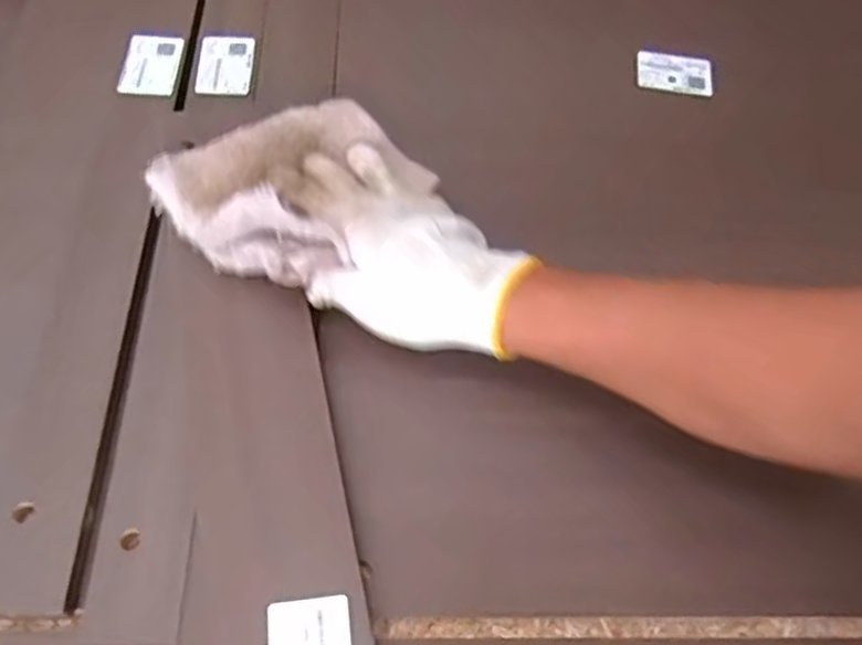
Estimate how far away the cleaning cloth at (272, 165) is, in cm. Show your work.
Edges: (184, 239), (410, 159)
Real size ≈ 15.0 cm
Size in pixels = √((410 − 184)² + (239 − 159)²) = 240 px
Focal length ≈ 760 px
Depth = focal length × real size / size in pixels = 760 × 15.0 / 240 = 47.5 cm
